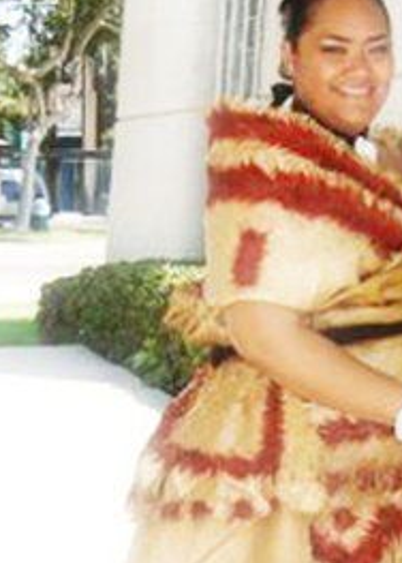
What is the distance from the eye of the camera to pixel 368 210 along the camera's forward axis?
2.94 m

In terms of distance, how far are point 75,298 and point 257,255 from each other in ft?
38.1

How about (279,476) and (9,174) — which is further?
(9,174)

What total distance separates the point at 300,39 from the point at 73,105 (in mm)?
64340

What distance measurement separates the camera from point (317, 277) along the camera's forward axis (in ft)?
9.49

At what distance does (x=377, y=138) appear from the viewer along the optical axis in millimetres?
3165

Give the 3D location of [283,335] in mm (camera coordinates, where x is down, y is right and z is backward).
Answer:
(97, 150, -2849)

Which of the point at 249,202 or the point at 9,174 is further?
the point at 9,174

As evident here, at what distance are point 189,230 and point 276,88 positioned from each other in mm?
12113

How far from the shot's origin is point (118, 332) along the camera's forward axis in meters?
13.0

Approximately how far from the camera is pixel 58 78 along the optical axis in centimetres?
4420

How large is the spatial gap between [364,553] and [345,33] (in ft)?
3.27

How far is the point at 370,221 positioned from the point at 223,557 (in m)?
0.70

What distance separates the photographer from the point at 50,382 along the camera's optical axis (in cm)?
1197

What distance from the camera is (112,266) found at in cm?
1400

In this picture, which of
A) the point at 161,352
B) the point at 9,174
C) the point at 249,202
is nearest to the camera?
the point at 249,202

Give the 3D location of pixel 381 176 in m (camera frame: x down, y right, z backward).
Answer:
(-0.20, 0.34, -2.96)

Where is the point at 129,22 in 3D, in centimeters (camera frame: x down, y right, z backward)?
(-271, -74, -1675)

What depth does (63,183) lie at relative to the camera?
205 ft

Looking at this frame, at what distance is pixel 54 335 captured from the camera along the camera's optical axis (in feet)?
49.6

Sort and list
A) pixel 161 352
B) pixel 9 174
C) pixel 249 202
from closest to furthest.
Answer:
pixel 249 202 < pixel 161 352 < pixel 9 174

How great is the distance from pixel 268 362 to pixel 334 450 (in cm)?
24
